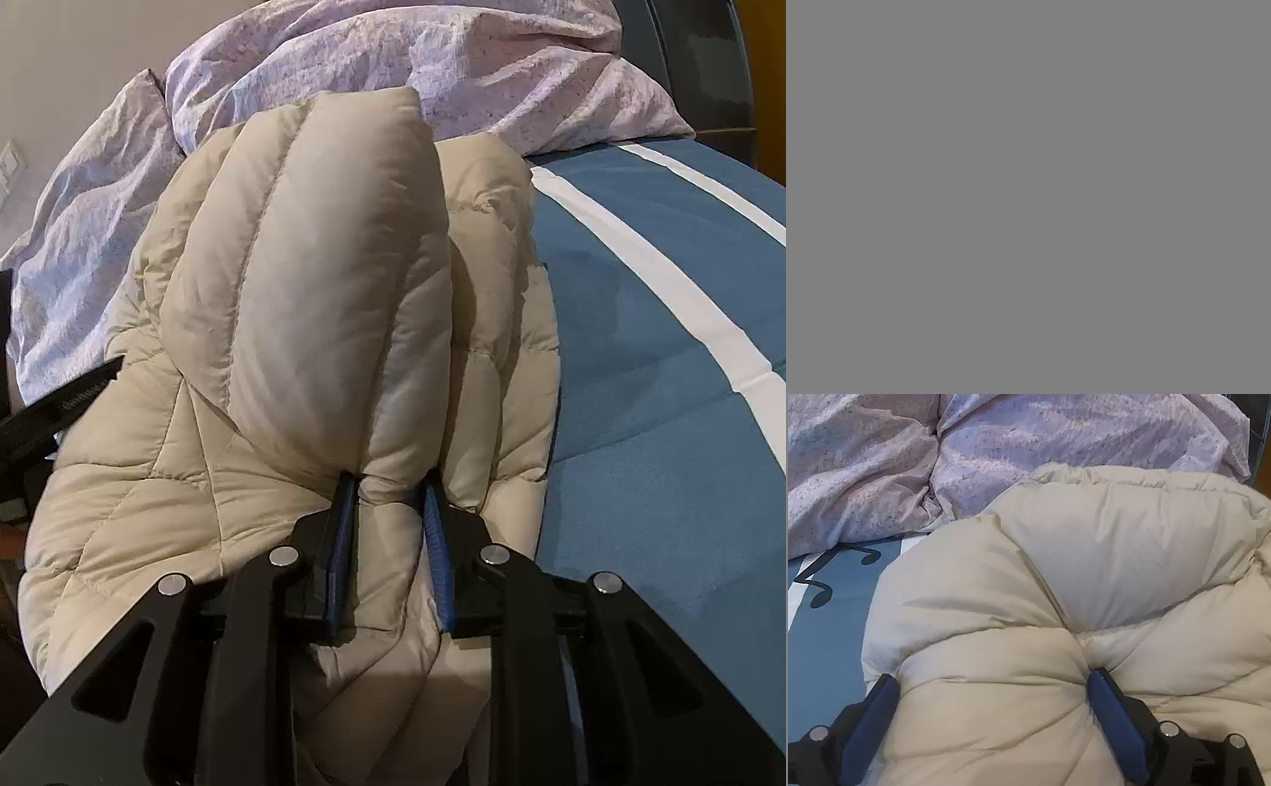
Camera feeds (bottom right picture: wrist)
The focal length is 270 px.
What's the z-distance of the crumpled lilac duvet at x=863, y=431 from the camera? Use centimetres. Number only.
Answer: 21.3
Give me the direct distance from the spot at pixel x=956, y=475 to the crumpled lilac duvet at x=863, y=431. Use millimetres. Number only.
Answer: 119
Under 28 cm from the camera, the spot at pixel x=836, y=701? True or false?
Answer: true
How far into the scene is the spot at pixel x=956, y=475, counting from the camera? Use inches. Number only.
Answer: 10.7
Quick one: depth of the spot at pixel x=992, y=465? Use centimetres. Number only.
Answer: 27.1
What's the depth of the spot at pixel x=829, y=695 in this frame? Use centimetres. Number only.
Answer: 13.5
